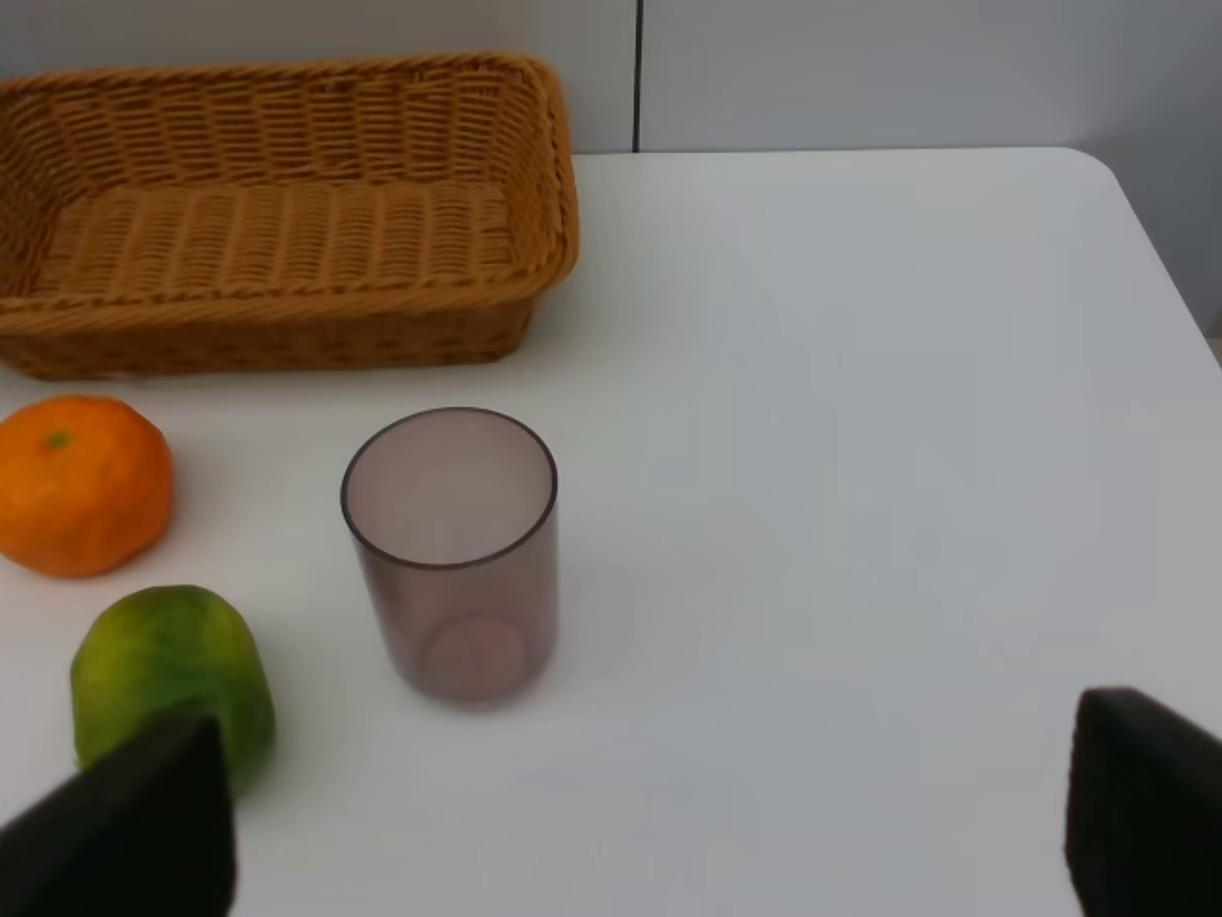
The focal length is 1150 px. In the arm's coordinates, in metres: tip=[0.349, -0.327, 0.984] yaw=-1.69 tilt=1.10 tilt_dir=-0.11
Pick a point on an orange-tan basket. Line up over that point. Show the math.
Orange-tan basket: at (287, 335)
Going straight down, the gripper lands: below the image
Error right in the image ~ -0.152 m
Error up in the image ~ 0.324 m
Image right, in the arm's axes = (cos(yaw), sin(yaw)) = (cos(-1.69), sin(-1.69)) = (-0.119, -0.993)
Image up, in the arm's axes = (-sin(yaw), cos(yaw)) = (0.993, -0.119)
Move = error right * image right + error up * image up = -0.152 * (-0.119, -0.993) + 0.324 * (0.993, -0.119) = (0.340, 0.112) m
Goal = tip + move = (0.349, -0.327) + (0.340, 0.112) = (0.689, -0.215) m
Length of the move = sqrt(0.340**2 + 0.112**2) = 0.358 m
Lined up already (within 0.02 m)? 0.358 >= 0.02, so no
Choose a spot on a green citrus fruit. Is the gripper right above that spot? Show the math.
Green citrus fruit: at (172, 669)
Going straight down, the gripper lands: below the image
Error right in the image ~ -0.147 m
Error up in the image ~ 0.136 m
Image right, in the arm's axes = (cos(yaw), sin(yaw)) = (cos(-1.69), sin(-1.69)) = (-0.119, -0.993)
Image up, in the arm's axes = (-sin(yaw), cos(yaw)) = (0.993, -0.119)
Move = error right * image right + error up * image up = -0.147 * (-0.119, -0.993) + 0.136 * (0.993, -0.119) = (0.153, 0.130) m
Goal = tip + move = (0.349, -0.327) + (0.153, 0.130) = (0.502, -0.197) m
Length of the move = sqrt(0.153**2 + 0.130**2) = 0.201 m
Lined up (within 0.02 m)? 0.201 >= 0.02, so no
